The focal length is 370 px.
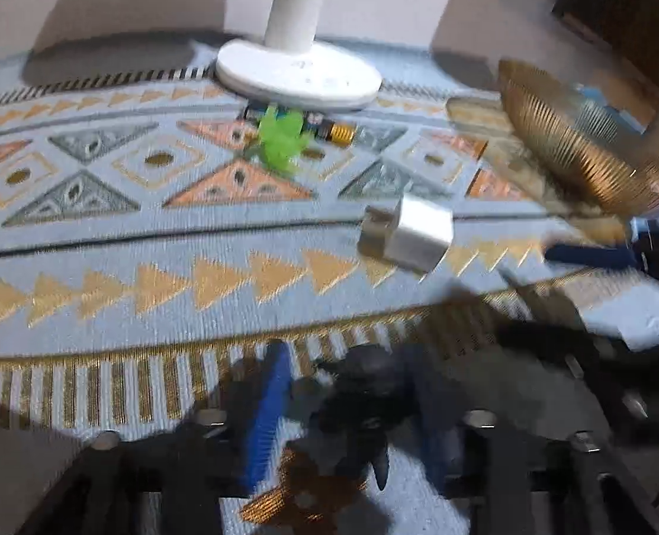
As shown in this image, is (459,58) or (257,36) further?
(459,58)

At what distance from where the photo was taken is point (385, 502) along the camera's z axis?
0.109m

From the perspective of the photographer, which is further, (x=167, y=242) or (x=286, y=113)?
(x=286, y=113)

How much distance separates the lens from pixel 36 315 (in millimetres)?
118

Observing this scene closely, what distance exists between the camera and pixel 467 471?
0.213 feet

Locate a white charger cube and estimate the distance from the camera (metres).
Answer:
(410, 237), 0.171 metres

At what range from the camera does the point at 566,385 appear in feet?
0.516

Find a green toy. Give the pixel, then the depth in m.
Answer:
(282, 136), 0.210 m

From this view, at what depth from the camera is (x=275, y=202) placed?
0.194 meters

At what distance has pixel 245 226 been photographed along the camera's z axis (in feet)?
0.585

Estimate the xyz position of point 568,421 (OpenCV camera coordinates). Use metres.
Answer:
(0.119, 0.079, 0.143)

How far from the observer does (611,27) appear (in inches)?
12.13

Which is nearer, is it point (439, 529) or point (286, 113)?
point (439, 529)

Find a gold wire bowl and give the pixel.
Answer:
[578, 145]

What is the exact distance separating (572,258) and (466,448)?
0.491ft

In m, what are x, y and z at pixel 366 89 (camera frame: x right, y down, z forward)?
(0.031, -0.154, 0.289)

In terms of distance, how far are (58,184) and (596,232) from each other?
1.379ft

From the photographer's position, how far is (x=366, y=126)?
0.275m

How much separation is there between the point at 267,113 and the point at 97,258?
5.22 inches

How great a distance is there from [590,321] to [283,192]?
0.699ft
